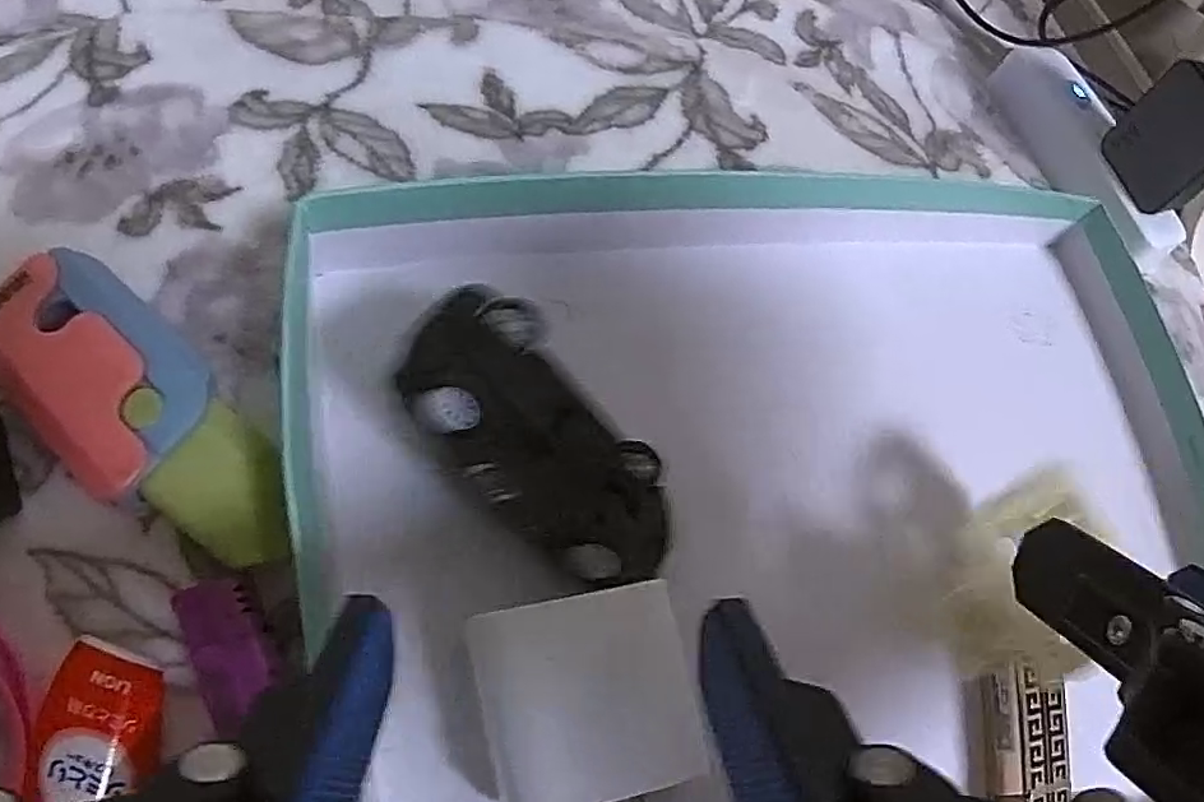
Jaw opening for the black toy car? 0.031 metres.
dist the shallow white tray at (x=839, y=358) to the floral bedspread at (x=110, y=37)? 0.264 metres.
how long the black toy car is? 0.073 metres.
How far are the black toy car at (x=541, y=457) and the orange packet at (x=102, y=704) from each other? 0.105 metres.
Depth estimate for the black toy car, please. 0.162 metres.
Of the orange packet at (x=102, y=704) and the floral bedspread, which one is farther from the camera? The floral bedspread.
